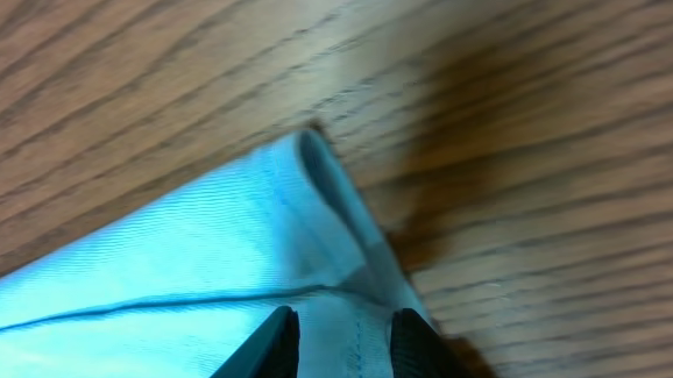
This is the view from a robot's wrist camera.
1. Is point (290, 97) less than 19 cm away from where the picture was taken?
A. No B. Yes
B
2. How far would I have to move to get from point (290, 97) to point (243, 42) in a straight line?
18 mm
